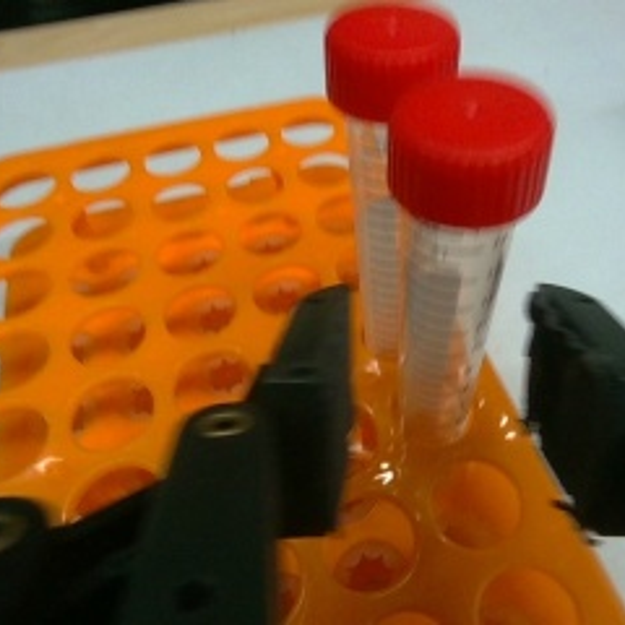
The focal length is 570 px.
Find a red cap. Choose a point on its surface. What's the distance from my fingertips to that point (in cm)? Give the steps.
Where the fingertips would meet: at (438, 351), depth ≈ 11.4 cm
Red cap: at (391, 42), depth ≈ 8.3 cm
Ahead = object depth - fingertip depth = 8.3 - 11.4 = -3.1 cm
Right of the fingertips ≈ -0.9 cm
Down from the fingertips ≈ -4.7 cm
Distance = √(ahead² + right² + down²) = √((-3.1)² + (-0.9)² + (-4.7)²) = 5.7 cm
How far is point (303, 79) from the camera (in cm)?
30.2
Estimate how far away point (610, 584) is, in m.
0.10
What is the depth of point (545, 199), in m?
0.24
